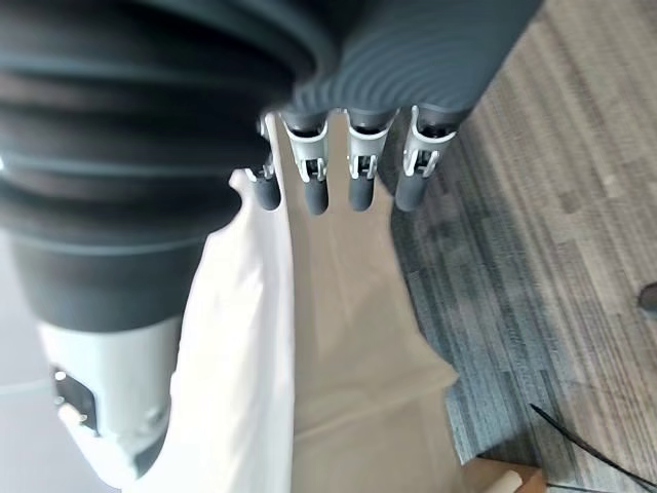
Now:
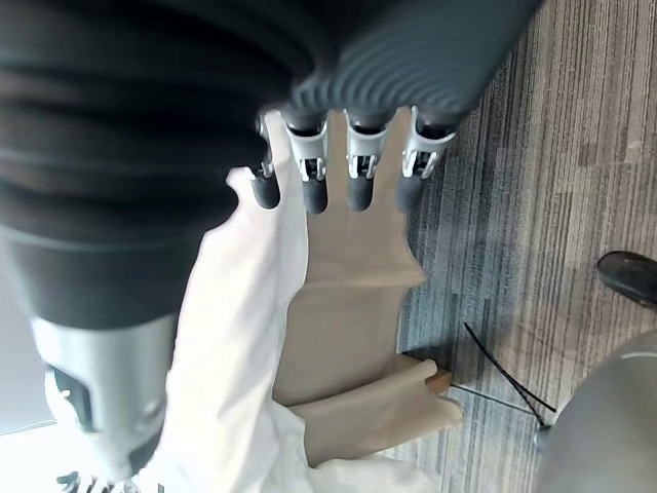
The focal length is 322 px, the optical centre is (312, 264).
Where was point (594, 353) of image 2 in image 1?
out of view
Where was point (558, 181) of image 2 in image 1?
[554, 232]
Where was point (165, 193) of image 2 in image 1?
on the gripper
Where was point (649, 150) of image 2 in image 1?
[627, 180]
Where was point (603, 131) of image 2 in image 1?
[573, 178]
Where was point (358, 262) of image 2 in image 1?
[377, 377]
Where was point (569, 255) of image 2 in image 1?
[604, 301]
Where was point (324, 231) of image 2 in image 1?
[330, 357]
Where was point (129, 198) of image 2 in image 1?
on the gripper
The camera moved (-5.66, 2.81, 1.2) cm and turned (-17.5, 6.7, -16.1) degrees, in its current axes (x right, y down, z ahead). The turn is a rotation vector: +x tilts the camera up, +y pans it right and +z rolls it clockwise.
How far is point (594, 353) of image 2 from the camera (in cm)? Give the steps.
In image 1: out of view, so can't triangulate
Estimated depth ~ 54.6 cm
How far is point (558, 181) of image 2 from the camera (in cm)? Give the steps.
In image 1: (554, 232)
Lens distortion: small
Without the rotation = (554, 232) rotated by (17.5, -6.7, 16.1) degrees = (522, 198)
Shift in x = 522 - 558 = -36 px
Pixels from centre = 522 - 312 = 210 px
Depth = (focal length * move right - pixels from centre * move ahead) / shift = (322 * (-5.66) - 210 * 1.2) / (-36) = (-1822.52 - 252) / (-36) = -2074.52 / (-36) = 57.6 cm
